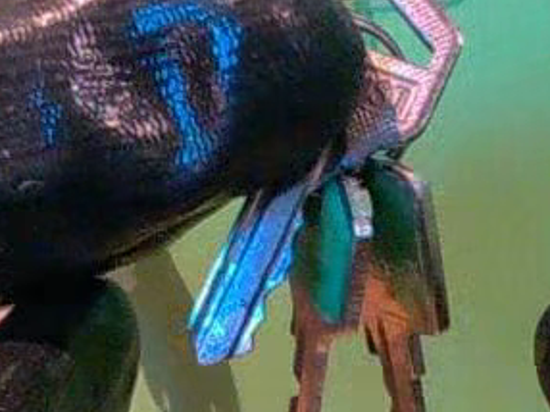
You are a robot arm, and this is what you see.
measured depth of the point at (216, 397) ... 23.8 centimeters
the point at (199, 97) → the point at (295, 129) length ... 1.0 centimeters
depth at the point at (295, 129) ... 7.9 centimeters
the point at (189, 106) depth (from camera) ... 7.5 centimeters
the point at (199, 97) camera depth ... 7.5 centimeters
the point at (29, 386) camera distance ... 7.2 centimeters
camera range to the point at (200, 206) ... 7.9 centimeters
